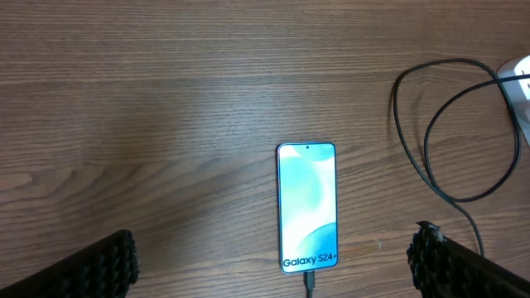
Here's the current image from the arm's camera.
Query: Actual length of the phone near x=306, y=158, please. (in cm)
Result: approximately 15.6 centimetres
